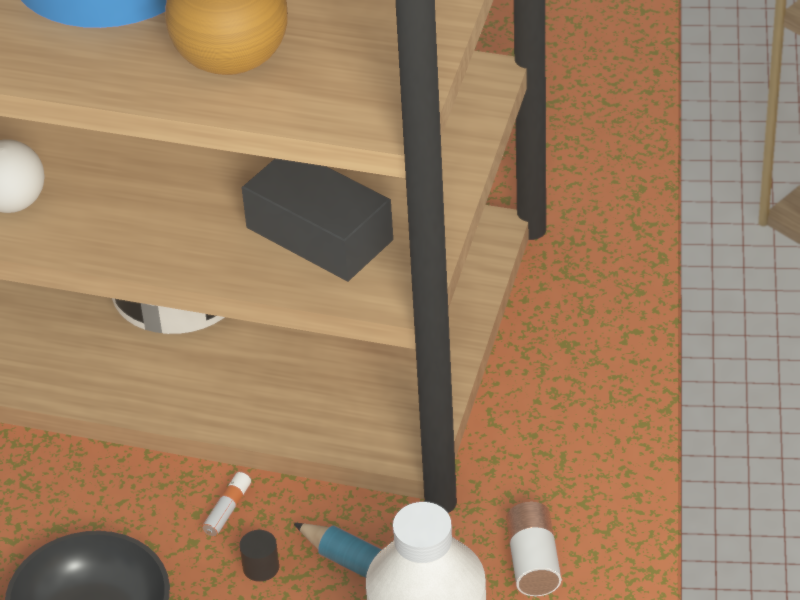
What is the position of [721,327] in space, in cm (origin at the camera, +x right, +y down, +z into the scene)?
(35.6, 3.0, 285.1)

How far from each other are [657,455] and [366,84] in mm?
324

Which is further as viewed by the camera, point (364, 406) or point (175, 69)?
point (364, 406)

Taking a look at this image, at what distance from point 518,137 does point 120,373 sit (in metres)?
0.291

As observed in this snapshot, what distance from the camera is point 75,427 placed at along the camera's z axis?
1.579 meters

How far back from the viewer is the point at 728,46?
10.437 ft

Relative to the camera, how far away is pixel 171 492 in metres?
1.551

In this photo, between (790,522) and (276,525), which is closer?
(276,525)

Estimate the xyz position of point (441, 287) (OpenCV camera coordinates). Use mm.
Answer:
(22, -7, 1394)

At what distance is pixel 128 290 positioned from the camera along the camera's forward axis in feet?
4.835

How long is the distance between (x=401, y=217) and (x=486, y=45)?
1.186 feet

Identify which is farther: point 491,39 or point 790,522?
point 790,522

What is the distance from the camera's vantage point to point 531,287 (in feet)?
5.437

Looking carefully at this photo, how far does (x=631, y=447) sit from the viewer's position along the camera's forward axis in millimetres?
1559

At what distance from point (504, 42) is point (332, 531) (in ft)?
1.543

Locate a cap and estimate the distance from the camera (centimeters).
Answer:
(259, 555), 148.6 centimeters

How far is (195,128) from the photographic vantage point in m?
1.365

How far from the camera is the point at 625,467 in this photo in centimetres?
154.9
